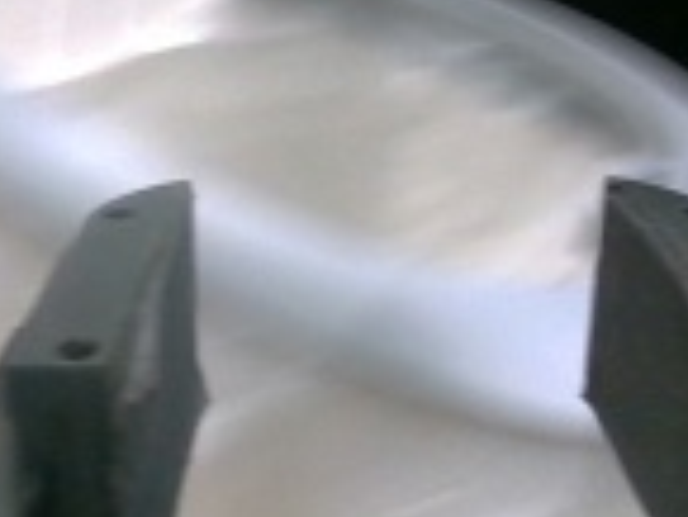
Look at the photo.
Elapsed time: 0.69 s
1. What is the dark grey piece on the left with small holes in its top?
It is one of the gripper's jaws.
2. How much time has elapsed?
0.69 s
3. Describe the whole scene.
Two dark grey gripper jaws stand apart at the left and right of a blurry close-up view. Between and behind them is a soft-looking white and cream surface, crossed by a pale bluish-white band. A pale curved edge runs across the upper right, with a black area beyond it in the corner.
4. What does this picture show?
It shows an open dark grey gripper in front of a blurry, pale surface with a whitish band running across it.
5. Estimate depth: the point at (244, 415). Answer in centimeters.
around 14.0 cm
